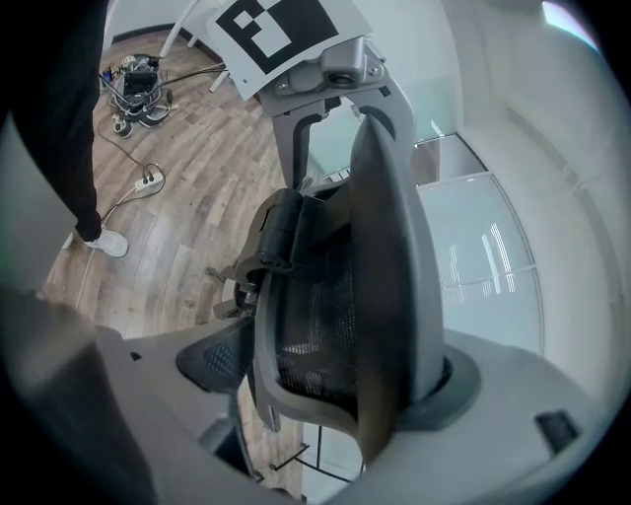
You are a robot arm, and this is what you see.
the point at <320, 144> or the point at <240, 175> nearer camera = The point at <240, 175>
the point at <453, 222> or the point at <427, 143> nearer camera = The point at <453, 222>
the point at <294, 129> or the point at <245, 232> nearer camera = The point at <294, 129>
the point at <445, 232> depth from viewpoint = 1.173 meters
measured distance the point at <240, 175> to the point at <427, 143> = 2.641 meters
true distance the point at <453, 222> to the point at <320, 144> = 2.018 meters
